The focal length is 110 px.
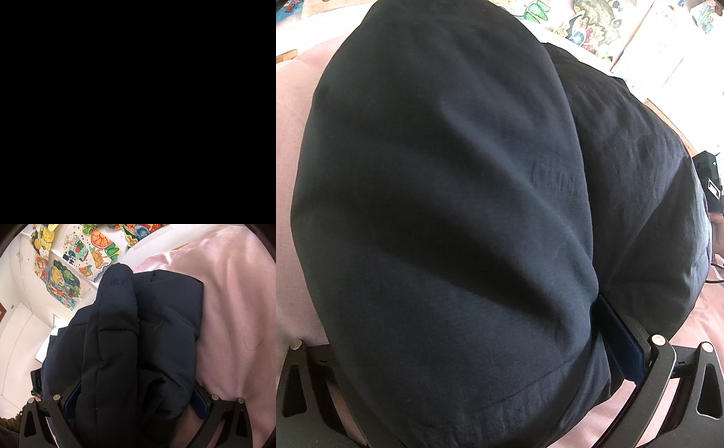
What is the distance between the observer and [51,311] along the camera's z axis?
101.9cm

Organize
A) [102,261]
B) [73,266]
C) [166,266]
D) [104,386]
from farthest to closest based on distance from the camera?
[73,266]
[102,261]
[166,266]
[104,386]

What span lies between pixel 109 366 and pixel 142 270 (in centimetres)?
27.5

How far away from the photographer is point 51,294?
0.698m

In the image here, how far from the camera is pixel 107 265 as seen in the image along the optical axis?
0.384 metres

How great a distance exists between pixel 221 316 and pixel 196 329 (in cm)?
2.6

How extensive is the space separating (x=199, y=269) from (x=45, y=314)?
5.899 ft

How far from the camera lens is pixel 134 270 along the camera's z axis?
0.297 metres

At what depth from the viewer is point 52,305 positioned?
35.22 inches

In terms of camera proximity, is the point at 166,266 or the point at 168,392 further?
the point at 166,266

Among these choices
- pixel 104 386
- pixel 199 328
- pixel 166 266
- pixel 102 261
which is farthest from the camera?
pixel 102 261

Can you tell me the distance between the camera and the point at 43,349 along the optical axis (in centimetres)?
121.9

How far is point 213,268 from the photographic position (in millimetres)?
79

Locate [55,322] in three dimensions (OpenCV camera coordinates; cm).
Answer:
(-122.6, -22.2, 127.6)

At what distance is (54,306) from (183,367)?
1.310 meters

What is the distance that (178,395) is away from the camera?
6.7 centimetres

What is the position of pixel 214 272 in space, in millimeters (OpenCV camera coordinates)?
(79, -67, 77)

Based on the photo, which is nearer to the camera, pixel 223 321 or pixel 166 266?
pixel 223 321

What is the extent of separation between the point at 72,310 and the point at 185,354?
1.024 metres

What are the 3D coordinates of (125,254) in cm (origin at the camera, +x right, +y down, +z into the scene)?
(-4.6, -31.9, 33.4)

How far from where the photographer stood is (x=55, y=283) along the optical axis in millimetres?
564

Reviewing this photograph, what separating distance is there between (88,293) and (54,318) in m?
1.021
